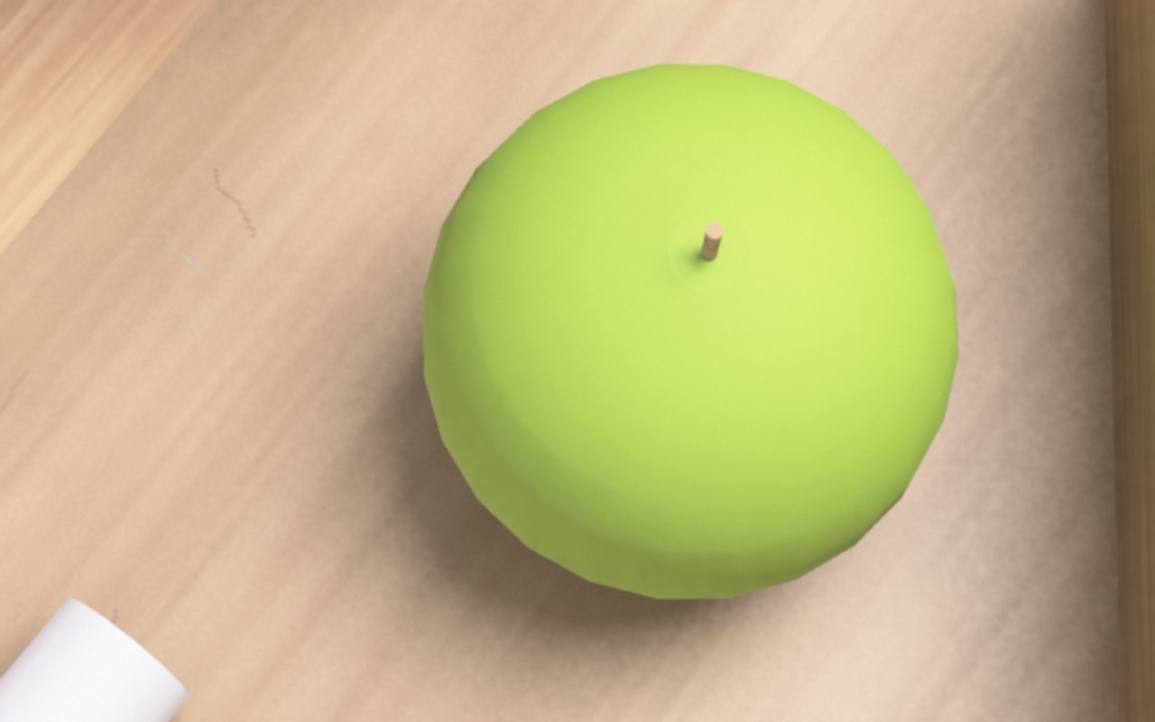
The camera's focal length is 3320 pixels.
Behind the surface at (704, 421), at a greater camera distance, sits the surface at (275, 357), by 0.074 meters.
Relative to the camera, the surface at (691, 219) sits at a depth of 0.481 meters.
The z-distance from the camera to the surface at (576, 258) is 0.482 meters.
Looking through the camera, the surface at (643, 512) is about 0.486 meters away.
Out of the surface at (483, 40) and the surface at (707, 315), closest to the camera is the surface at (707, 315).
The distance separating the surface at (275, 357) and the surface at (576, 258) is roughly 0.087 meters.
